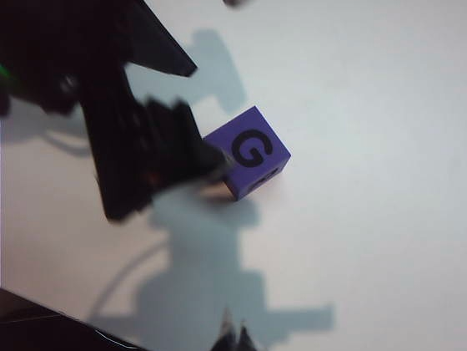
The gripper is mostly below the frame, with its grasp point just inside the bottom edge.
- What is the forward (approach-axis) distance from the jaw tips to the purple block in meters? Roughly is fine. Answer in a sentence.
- That'd be 0.21 meters.
